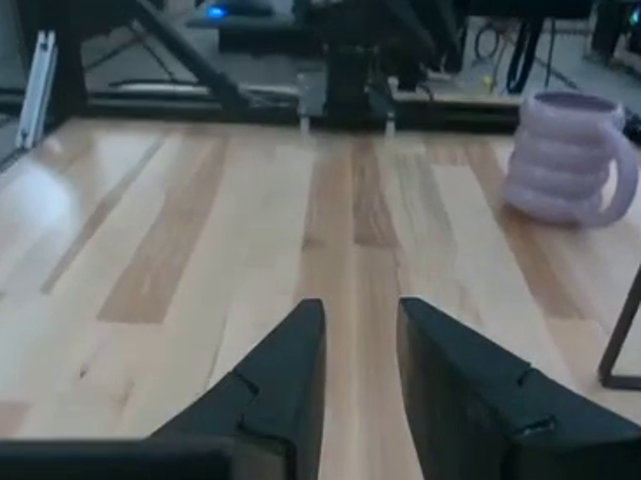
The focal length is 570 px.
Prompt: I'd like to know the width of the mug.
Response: 10.3cm

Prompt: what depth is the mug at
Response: 47.3cm

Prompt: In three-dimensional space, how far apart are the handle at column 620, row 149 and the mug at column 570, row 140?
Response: 4.2cm

